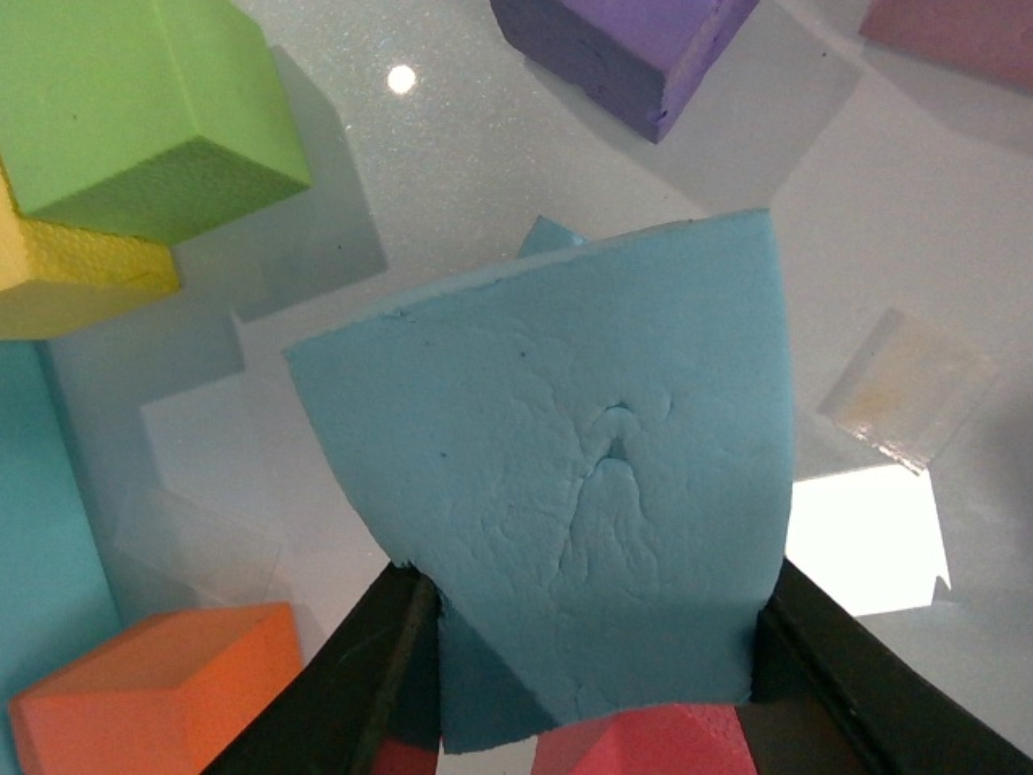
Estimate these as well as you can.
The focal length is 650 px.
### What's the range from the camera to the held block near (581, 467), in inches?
Roughly 3.2 in from the viewpoint.

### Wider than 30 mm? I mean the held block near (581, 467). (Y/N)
Y.

